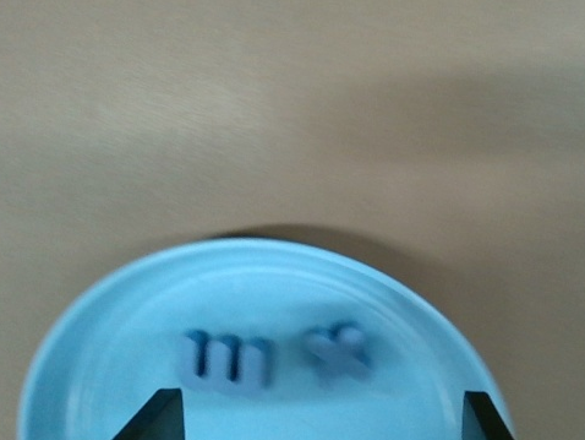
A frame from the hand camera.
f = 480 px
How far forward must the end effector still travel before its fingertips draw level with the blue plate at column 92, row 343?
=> Around 0.031 meters
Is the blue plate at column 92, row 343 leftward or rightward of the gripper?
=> Left
